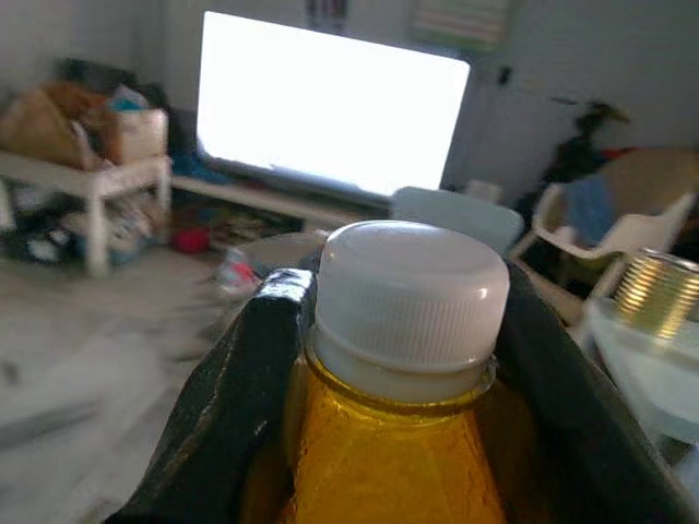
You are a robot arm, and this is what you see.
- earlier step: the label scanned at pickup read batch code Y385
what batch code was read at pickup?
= the batch code read at pickup was Y385.
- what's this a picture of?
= it's a close-up of a white-capped amber bottle between dark gripper fingers, with a messy room and a bright screen in the background.
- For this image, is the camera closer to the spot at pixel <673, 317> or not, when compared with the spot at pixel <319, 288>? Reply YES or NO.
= NO.
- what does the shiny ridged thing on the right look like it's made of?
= it looks like it's made of gold-colored metal.
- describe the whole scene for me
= a gripper with dark fingers is holding a yellow-orange bottle with a white cap up close. behind it is a cluttered room with a big glowing white screen, some pale chairs, and a low white table or bench piled with stuff on the left. a gold ridged can-like object sits on a pale surface at the right.
